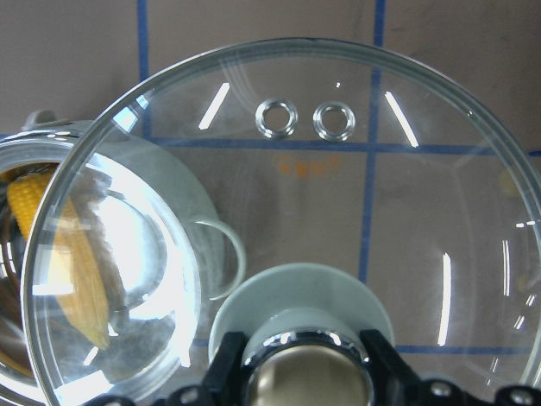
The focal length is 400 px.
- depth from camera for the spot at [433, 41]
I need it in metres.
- Its depth is about 0.408 m.
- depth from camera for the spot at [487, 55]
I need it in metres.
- Its depth is about 0.410 m.
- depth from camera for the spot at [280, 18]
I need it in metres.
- Its depth is about 0.407 m.
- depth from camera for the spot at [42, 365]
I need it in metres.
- Its depth is about 0.183 m.
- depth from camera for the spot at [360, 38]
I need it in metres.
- Its depth is about 0.410 m.
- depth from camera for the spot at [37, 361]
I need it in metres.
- Its depth is about 0.182 m.
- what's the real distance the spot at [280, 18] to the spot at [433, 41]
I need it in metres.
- 0.159 m
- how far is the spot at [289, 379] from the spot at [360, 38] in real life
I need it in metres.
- Best guess: 0.376 m.
